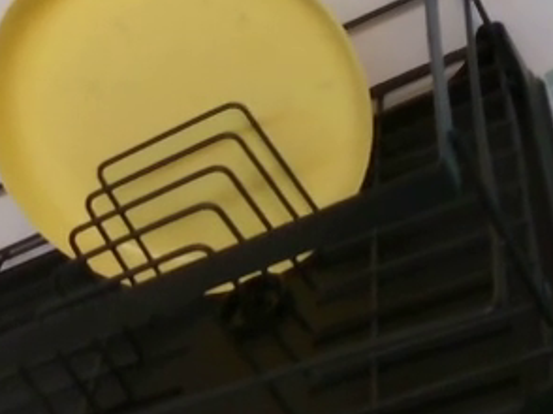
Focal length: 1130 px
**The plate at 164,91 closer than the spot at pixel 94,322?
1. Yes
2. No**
2

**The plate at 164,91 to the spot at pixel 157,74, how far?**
0.9cm

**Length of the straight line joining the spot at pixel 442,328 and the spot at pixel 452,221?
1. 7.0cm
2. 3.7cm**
1

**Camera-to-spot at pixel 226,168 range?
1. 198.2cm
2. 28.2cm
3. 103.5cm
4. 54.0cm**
4

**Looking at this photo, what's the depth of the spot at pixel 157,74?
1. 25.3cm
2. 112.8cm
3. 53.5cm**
3

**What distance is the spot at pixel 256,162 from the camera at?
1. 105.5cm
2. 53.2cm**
2

